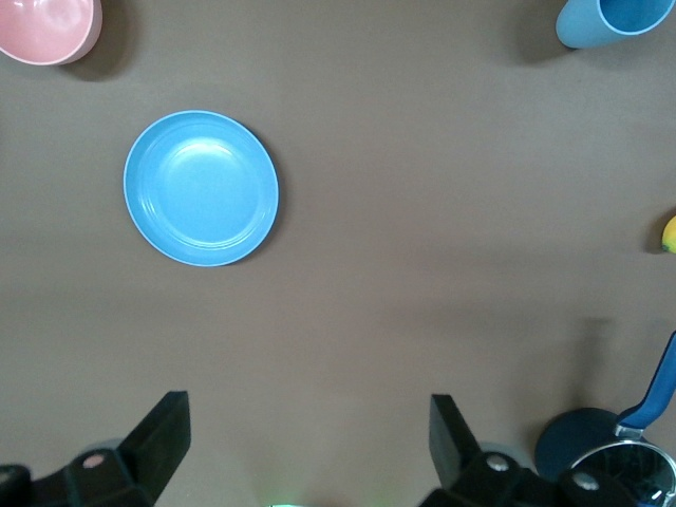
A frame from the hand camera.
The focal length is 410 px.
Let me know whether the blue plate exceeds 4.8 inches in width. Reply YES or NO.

YES

